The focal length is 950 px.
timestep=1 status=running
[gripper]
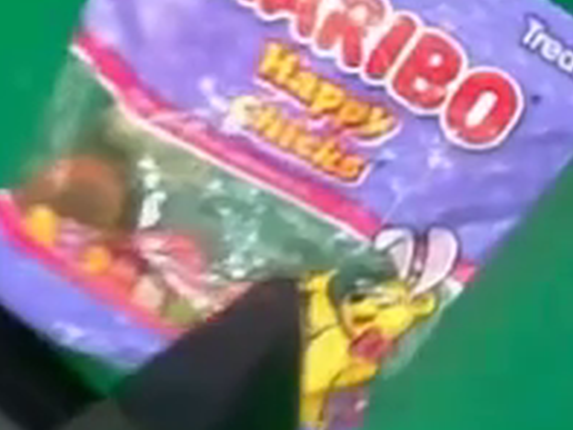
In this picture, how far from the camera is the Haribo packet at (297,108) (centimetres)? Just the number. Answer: 14.2
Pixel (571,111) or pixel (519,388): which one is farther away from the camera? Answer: pixel (519,388)
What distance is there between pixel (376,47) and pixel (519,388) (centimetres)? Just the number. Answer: 6.7
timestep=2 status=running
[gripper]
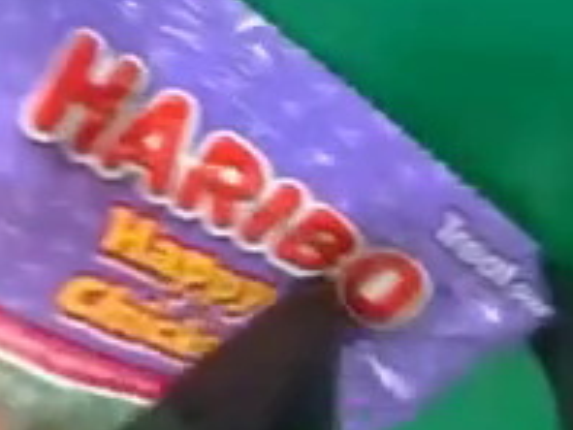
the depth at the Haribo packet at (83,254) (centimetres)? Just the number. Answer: 11.1
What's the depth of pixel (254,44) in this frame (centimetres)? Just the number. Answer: 9.4
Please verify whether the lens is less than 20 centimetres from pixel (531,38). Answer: Yes
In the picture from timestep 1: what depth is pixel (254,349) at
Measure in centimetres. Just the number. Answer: 8.5
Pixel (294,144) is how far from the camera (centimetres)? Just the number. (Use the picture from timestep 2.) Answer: 9.9
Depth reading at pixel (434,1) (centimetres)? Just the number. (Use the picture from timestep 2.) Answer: 8.7
